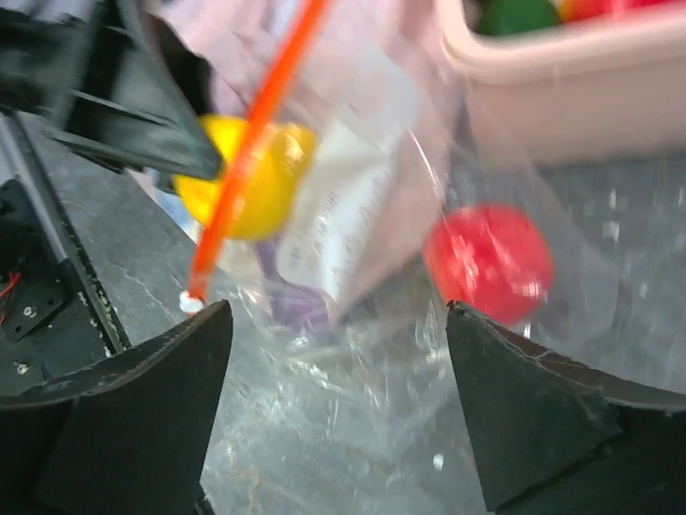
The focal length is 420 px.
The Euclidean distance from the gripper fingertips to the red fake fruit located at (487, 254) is 133 mm.
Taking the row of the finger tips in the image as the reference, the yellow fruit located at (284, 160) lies above it.
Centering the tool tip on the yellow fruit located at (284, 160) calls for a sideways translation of 30 mm to the left.
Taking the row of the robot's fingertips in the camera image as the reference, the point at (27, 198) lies above it.
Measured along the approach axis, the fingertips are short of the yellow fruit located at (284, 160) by 107 mm.
